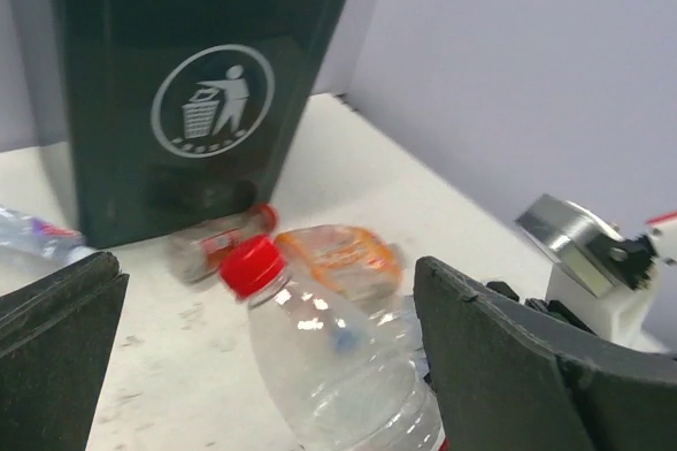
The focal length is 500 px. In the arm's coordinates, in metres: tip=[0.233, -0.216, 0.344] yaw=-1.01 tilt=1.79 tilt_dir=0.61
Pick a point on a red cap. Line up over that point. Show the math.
Red cap: at (252, 266)
Where the gripper would land: below the picture
Gap right in the picture: about 0.006 m
Gap up in the picture: about 0.059 m
Picture right, in the arm's axes = (cos(yaw), sin(yaw)) = (cos(-1.01), sin(-1.01)) = (0.532, -0.847)
Picture up, in the arm's axes = (-sin(yaw), cos(yaw)) = (0.847, 0.532)
Move = gap right * picture right + gap up * picture up = 0.006 * (0.532, -0.847) + 0.059 * (0.847, 0.532) = (0.053, 0.026) m
Target = tip + move = (0.233, -0.216) + (0.053, 0.026) = (0.286, -0.190) m
Length of the move = sqrt(0.053^2 + 0.026^2) = 0.059 m
Lined up already (within 0.02 m)? 0.059 >= 0.02, so no
